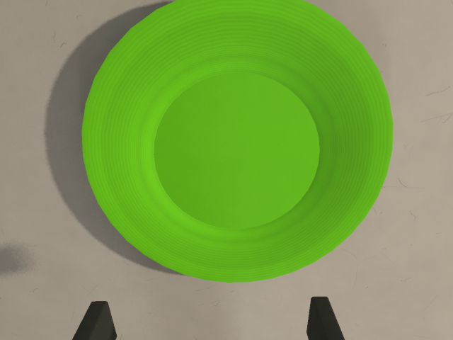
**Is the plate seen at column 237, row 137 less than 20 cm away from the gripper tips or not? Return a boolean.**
True

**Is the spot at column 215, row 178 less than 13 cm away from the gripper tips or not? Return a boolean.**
True

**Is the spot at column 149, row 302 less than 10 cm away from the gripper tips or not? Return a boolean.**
False

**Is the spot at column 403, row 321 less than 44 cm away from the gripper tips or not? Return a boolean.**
True

